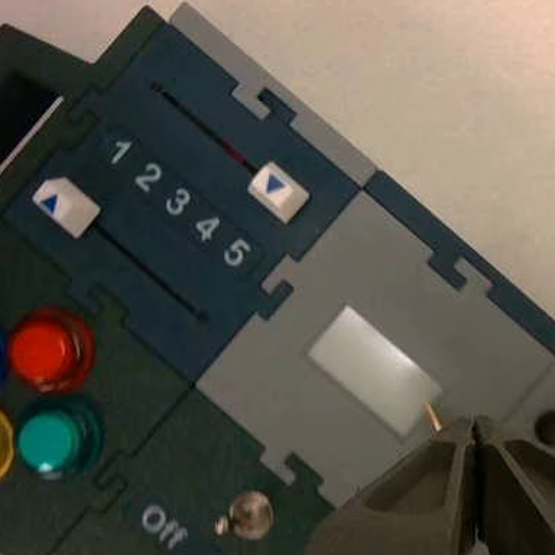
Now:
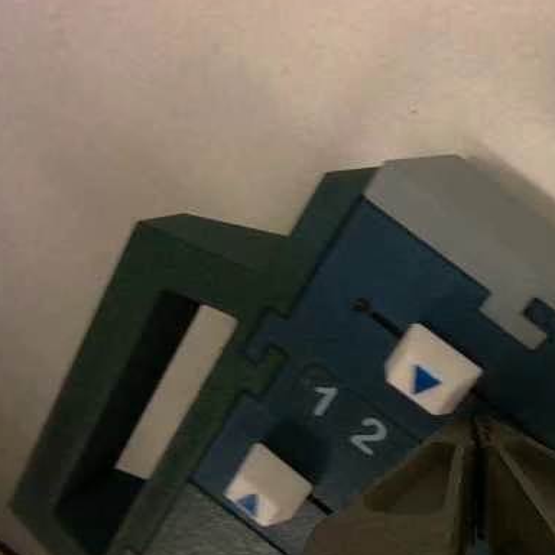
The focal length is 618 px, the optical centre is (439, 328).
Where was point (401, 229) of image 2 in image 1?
[188, 41]
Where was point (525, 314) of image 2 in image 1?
[259, 97]
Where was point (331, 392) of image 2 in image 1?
[126, 146]
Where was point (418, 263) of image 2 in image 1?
[196, 62]
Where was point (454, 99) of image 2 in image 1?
[249, 51]
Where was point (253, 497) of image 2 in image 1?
[54, 198]
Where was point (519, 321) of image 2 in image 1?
[255, 101]
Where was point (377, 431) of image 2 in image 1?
[155, 173]
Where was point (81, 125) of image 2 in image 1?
out of view
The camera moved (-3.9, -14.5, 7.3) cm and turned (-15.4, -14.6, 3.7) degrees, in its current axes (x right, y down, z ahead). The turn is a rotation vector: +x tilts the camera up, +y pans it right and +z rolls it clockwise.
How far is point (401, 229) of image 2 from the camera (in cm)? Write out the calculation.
Same point in image 1: (188, 41)
Lens distortion: small
With the camera's turn undone = (188, 41) rotated by (15.4, 14.6, -3.7) degrees = (306, -147)
Disparity in y = -147 - 229 = -376 px
Pixels from centre = -147 - 328 = -475 px
Depth = (focal length × move down - pixels from centre × move ahead) / disparity = (618 × (-14.5) - (-475) × 7.3) / (-376) = (-8961 - (-3467.5)) / (-376) = -5493.5 / (-376) = 14.6 cm
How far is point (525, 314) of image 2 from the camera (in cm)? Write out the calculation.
Same point in image 1: (259, 97)
Lens distortion: small
With the camera's turn undone = (259, 97) rotated by (15.4, 14.6, -3.7) degrees = (387, -93)
Disparity in y = -93 - 314 = -407 px
Pixels from centre = -93 - 328 = -421 px
Depth = (focal length × move down - pixels from centre × move ahead) / disparity = (618 × (-14.5) - (-421) × 7.3) / (-407) = (-8961 - (-3073.3)) / (-407) = -5887.7 / (-407) = 14.5 cm
